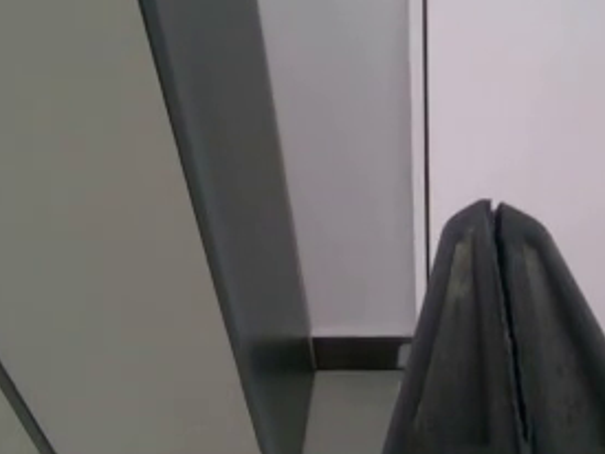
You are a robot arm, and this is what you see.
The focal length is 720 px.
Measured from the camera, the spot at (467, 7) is 47.3cm away.
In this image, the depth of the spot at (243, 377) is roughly 74.9cm.
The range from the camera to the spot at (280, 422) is 88.6cm.
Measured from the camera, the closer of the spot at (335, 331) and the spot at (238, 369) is the spot at (238, 369).
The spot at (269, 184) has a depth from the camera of 82.7cm.
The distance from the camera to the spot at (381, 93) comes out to 83.4cm.
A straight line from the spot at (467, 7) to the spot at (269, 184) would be 39.3cm long.
